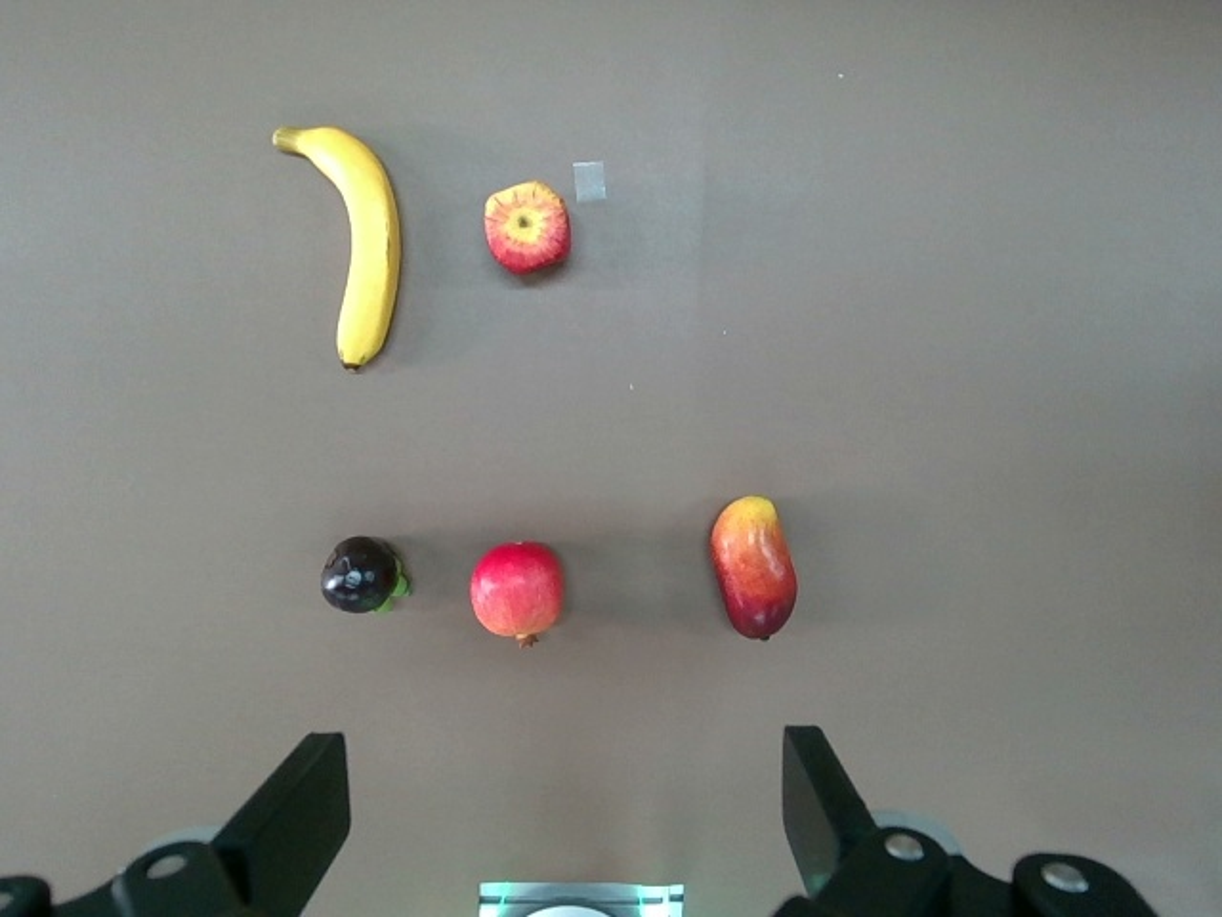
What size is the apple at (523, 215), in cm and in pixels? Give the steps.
Physical size ≈ 6.3 cm
Endpoints: (514, 185), (541, 269)
Size in pixels = √((541 - 514)² + (269 - 185)²) = 88 px
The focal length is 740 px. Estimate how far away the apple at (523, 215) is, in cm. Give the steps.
Distance = focal length × physical size / size in pixels = 740 × 6.3 / 88 = 53.0 cm
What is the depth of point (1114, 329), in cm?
62.4
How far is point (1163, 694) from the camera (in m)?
0.686
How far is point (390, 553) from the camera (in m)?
0.625
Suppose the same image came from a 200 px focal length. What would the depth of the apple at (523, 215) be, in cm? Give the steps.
Distance = focal length × physical size / size in pixels = 200 × 6.3 / 88 = 14.3 cm
